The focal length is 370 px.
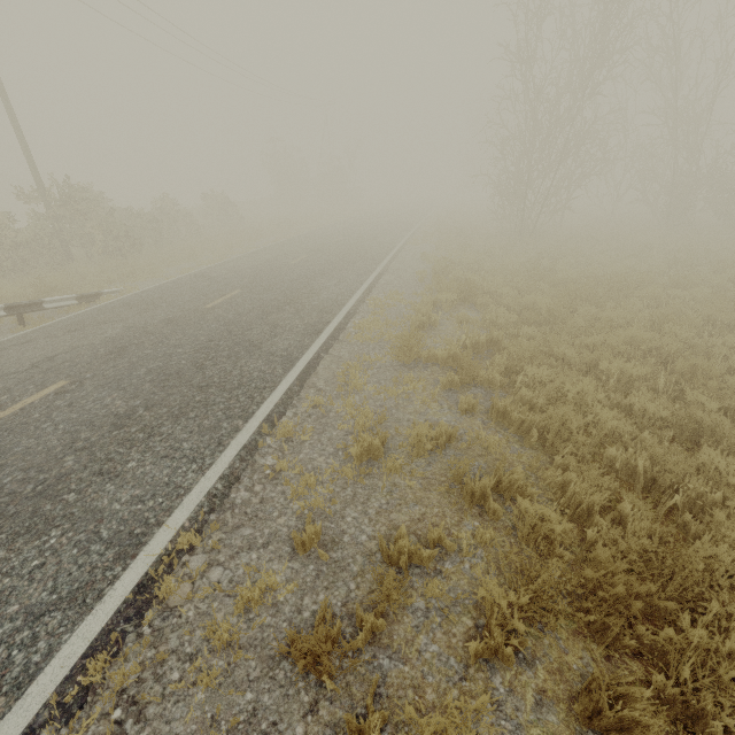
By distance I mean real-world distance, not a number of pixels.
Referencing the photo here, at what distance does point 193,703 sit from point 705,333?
33.5 ft

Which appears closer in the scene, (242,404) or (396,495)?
(396,495)

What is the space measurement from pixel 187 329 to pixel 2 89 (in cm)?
1416

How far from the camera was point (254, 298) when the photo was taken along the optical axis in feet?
34.4

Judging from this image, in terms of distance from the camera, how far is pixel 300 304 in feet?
32.7

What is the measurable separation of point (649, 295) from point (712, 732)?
409 inches

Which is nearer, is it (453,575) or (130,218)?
(453,575)

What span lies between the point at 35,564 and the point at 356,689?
2995mm

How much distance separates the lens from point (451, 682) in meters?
2.60

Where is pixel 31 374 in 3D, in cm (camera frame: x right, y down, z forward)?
(-591, 13, 646)

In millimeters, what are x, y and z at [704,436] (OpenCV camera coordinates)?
(4314, 889, 4703)

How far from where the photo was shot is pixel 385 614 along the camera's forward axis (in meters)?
3.01

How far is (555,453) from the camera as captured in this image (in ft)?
16.0

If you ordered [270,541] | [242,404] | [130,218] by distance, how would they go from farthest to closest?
[130,218], [242,404], [270,541]

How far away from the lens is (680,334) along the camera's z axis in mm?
7242

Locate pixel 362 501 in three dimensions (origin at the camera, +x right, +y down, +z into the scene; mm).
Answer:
(-58, 1489, 4090)

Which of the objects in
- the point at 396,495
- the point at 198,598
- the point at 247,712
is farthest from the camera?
the point at 396,495

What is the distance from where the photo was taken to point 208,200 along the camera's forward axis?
27.6m

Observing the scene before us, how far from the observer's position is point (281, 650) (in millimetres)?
2383

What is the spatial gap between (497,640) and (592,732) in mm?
711

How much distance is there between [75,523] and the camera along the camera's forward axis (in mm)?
3648

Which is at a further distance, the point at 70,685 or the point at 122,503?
the point at 122,503
